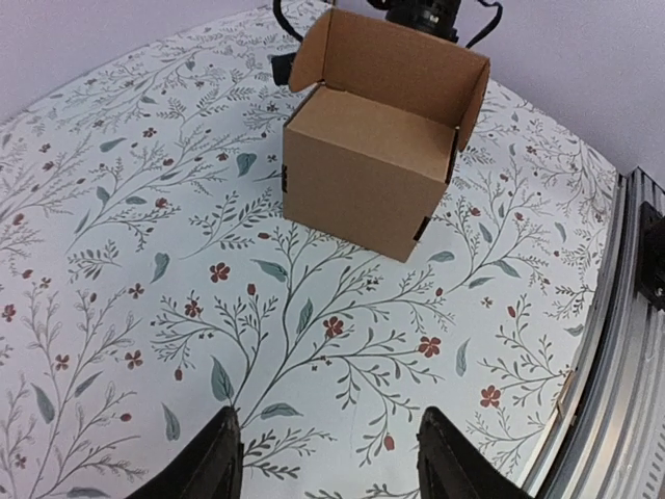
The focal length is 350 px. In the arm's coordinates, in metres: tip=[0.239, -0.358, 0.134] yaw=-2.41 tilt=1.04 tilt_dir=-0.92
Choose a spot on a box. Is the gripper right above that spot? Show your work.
Box: at (375, 137)
Going straight down, the gripper lands at: (302, 443)
Offset right in the picture: about 0.036 m
Offset up in the picture: about 0.179 m
Picture right, in the arm's axes = (cos(yaw), sin(yaw)) = (cos(-2.41), sin(-2.41)) = (-0.744, -0.668)
Picture up, in the arm's axes = (-sin(yaw), cos(yaw)) = (0.668, -0.744)
Move = offset right * picture right + offset up * picture up = 0.036 * (-0.744, -0.668) + 0.179 * (0.668, -0.744) = (0.093, -0.157) m
Target = tip + move = (0.239, -0.358) + (0.093, -0.157) = (0.332, -0.515) m
Distance to move = sqrt(0.093^2 + (-0.157)^2) = 0.182 m
Lined up (within 0.02 m)? 0.182 >= 0.02, so no
